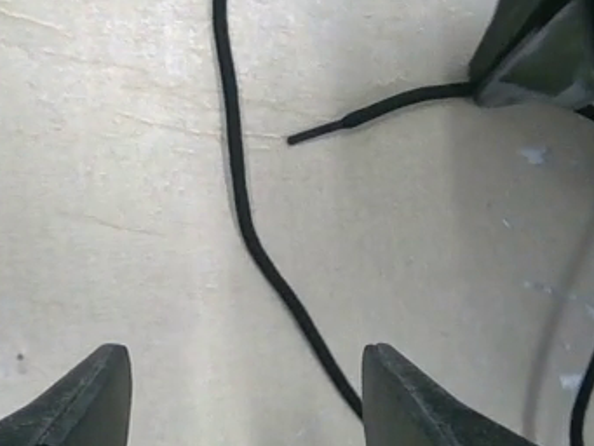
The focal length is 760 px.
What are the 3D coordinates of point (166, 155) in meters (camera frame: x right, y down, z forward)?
(-0.039, -0.020, 0.227)

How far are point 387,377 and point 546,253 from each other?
0.136 m

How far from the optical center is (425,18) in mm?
238

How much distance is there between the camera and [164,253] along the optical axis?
226 millimetres

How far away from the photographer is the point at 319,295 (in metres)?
0.231

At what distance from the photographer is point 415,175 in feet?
0.773

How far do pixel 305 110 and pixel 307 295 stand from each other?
0.183 ft

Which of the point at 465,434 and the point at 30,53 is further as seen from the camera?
the point at 30,53

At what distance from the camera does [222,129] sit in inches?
9.04

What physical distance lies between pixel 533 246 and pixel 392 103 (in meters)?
0.062

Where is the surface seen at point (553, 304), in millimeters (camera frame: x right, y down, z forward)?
(79, 26, 239)

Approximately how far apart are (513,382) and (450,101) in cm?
8.9

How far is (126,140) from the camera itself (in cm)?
22.6

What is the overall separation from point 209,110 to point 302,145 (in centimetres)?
3.0

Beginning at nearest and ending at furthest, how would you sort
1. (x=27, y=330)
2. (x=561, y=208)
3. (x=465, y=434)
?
(x=465, y=434) → (x=27, y=330) → (x=561, y=208)

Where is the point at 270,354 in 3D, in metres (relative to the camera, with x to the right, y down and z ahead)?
(-0.008, 0.040, 0.228)

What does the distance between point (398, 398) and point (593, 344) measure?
0.152 metres

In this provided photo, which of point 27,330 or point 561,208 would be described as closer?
point 27,330

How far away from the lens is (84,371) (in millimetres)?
122

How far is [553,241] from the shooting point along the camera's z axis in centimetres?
24.0

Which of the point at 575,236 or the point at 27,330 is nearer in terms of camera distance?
the point at 27,330

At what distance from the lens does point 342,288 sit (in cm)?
23.1

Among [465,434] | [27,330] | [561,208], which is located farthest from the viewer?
[561,208]
